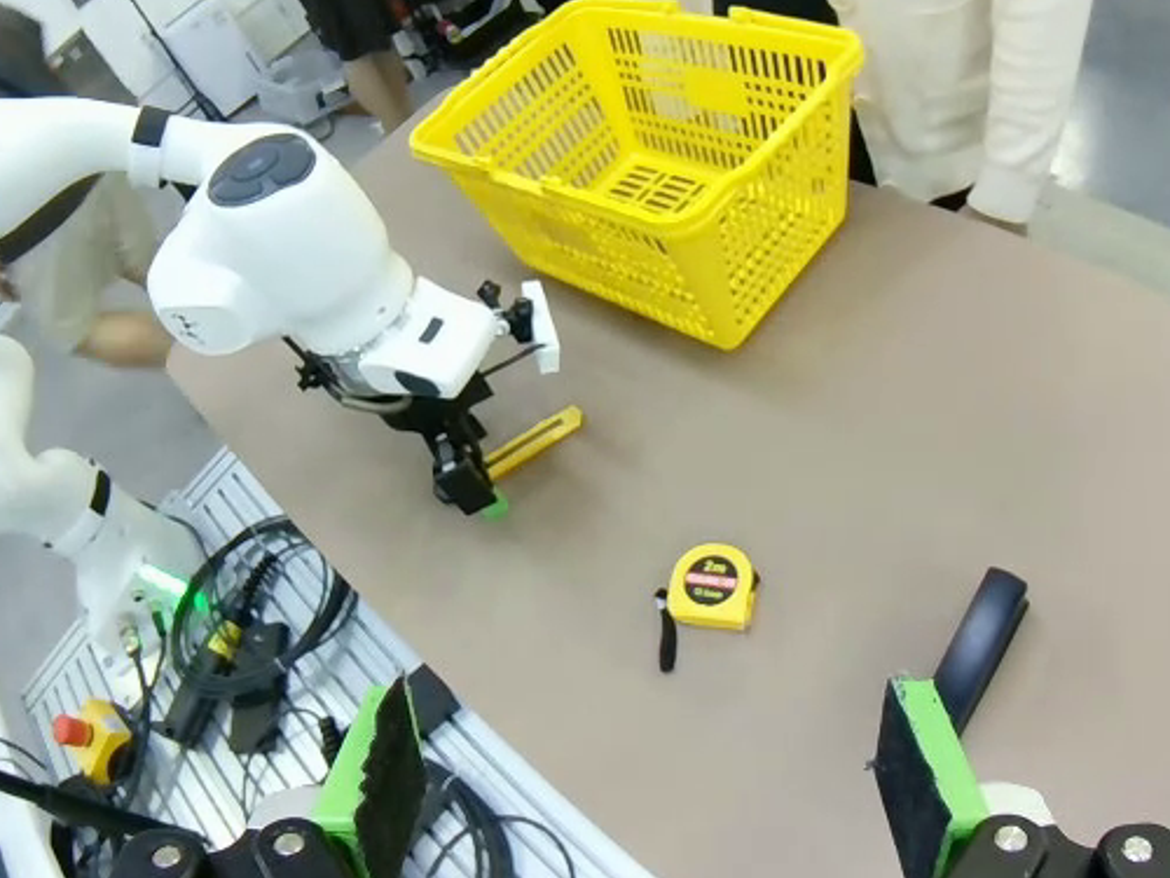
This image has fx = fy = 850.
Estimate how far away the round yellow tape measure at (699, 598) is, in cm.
61.1
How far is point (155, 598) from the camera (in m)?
0.901
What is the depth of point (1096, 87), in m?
2.061
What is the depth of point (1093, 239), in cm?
176.9
